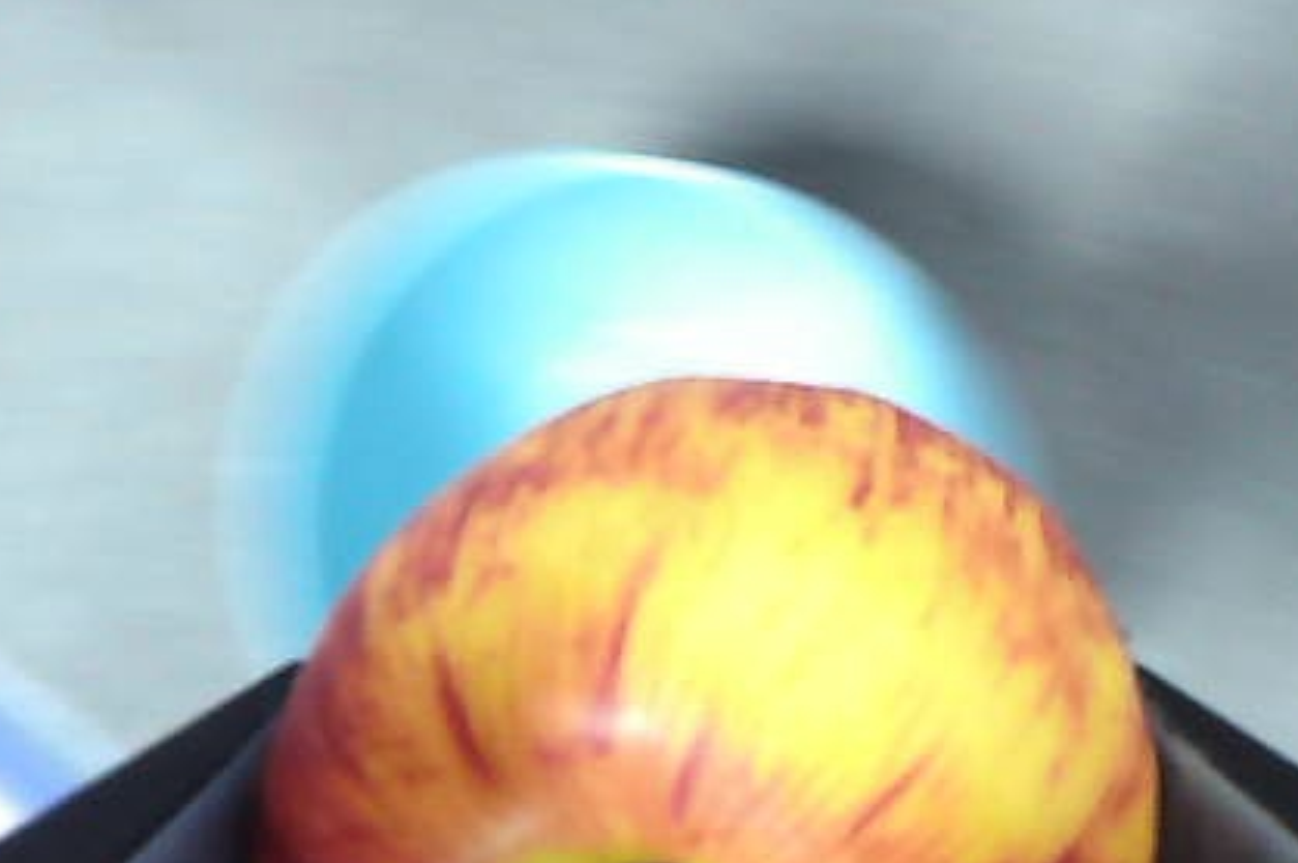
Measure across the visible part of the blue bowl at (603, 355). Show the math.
True size ≈ 15.0 cm
Edges: (226, 450), (915, 272)
Size in the image = √((915 − 226)² + (450 − 272)²) = 712 px
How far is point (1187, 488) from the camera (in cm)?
24.5
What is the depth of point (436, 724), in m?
0.093
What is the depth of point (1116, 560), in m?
0.249
